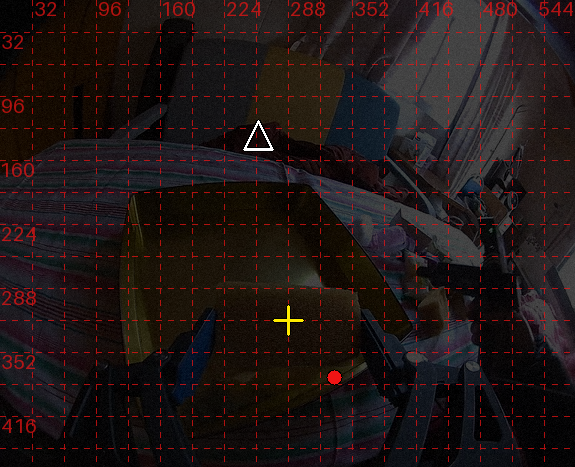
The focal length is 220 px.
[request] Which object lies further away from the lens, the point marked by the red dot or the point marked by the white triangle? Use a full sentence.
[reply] Of the point marked by the red dot and the point marked by the white triangle, the camera is farther from the point marked by the white triangle.
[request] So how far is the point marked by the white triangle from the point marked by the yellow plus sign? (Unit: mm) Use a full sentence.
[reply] distance from the point marked by the white triangle to the point marked by the yellow plus sign is roughly 583 mm
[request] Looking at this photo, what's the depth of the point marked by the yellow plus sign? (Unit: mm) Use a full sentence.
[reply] In this image, the depth of the point marked by the yellow plus sign is roughly 105 mm.
